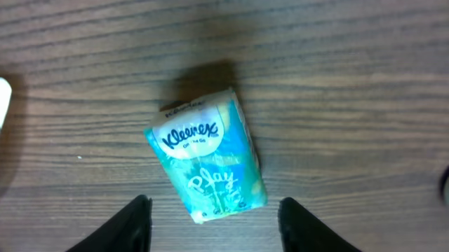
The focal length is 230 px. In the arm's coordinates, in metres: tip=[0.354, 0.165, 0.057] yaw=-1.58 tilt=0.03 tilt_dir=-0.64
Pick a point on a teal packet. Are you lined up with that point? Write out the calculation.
Teal packet: at (197, 135)
Spot straight below the gripper: (221, 165)
Gap right in the image ~ -0.013 m
Gap up in the image ~ 0.017 m
Image right, in the arm's axes = (cos(yaw), sin(yaw)) = (cos(-1.58), sin(-1.58)) = (-0.009, -1.000)
Image up, in the arm's axes = (-sin(yaw), cos(yaw)) = (1.000, -0.009)
Move = gap right * image right + gap up * image up = -0.013 * (-0.009, -1.000) + 0.017 * (1.000, -0.009) = (0.017, 0.013) m
New position = tip + move = (0.354, 0.165) + (0.017, 0.013) = (0.371, 0.178) m
Distance to move = sqrt(0.017**2 + 0.013**2) = 0.021 m
Lined up (within 0.02 m)? 0.021 >= 0.02, so no
